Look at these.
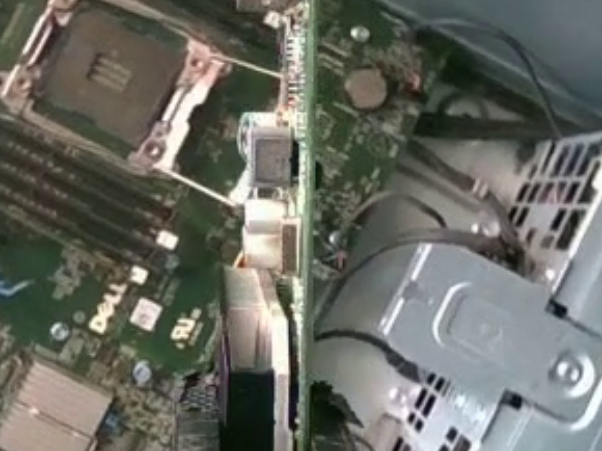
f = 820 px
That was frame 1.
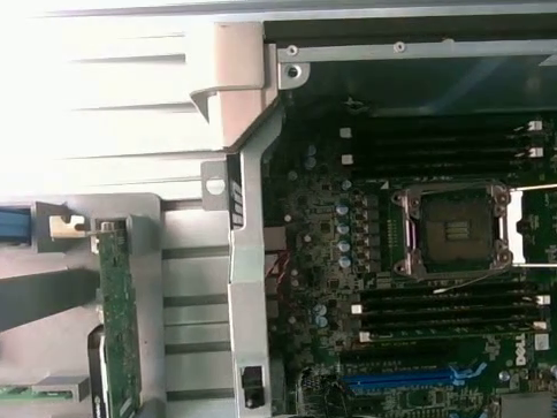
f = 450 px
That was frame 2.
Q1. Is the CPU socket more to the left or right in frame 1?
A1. Left.

